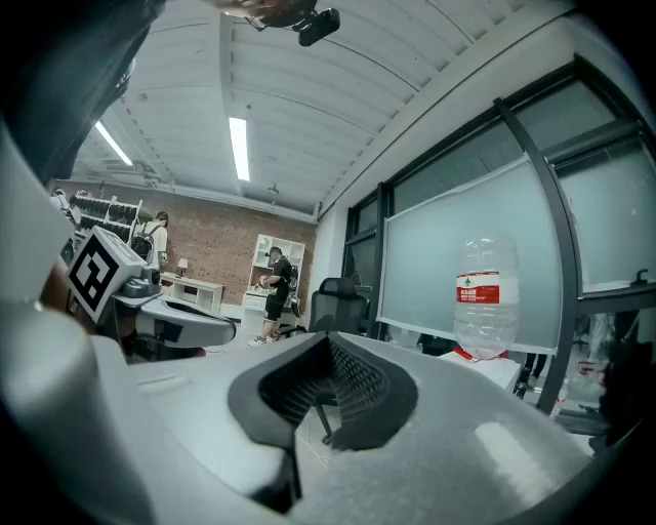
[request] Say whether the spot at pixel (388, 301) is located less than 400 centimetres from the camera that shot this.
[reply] yes
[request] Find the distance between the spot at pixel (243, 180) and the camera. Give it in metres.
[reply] About 2.594 metres from the camera.
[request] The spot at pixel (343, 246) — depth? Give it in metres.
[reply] 2.685 metres from the camera.
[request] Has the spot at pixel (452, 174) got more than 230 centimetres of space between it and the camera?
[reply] no
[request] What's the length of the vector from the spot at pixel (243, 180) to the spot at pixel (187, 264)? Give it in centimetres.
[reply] Straight line: 204.0 centimetres.
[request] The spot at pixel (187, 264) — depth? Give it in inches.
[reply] I'd say 98.2 inches.
